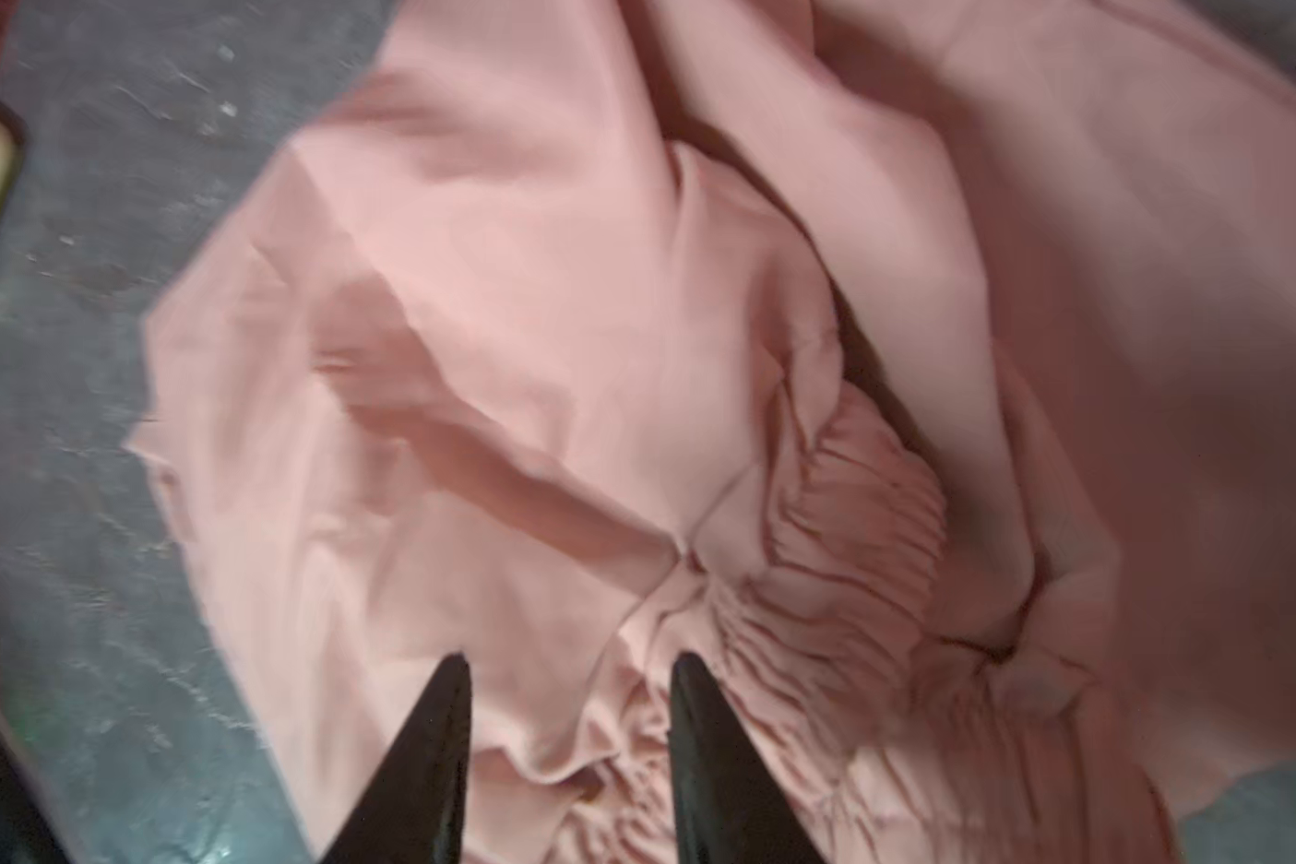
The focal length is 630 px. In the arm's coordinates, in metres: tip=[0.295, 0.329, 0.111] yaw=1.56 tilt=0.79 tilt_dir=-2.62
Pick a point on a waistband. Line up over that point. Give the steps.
Waistband: at (835, 543)
Where the gripper would land: (650, 629)
Offset right in the picture ≈ 0.038 m
Offset up in the picture ≈ 0.018 m
Picture right, in the arm's axes = (cos(yaw), sin(yaw)) = (cos(1.56), sin(1.56)) = (0.011, 1.000)
Picture up, in the arm's axes = (-sin(yaw), cos(yaw)) = (-1.000, 0.011)
Move = offset right × picture right + offset up × picture up = 0.038 × (0.011, 1.000) + 0.018 × (-1.000, 0.011) = (-0.018, 0.038) m
Target = tip + move = (0.295, 0.329) + (-0.018, 0.038) = (0.277, 0.367) m
Length of the move = √((-0.018)² + 0.038²) = 0.042 m
Lined up to begin with (within 0.02 m)? 0.042 ≥ 0.02, so no
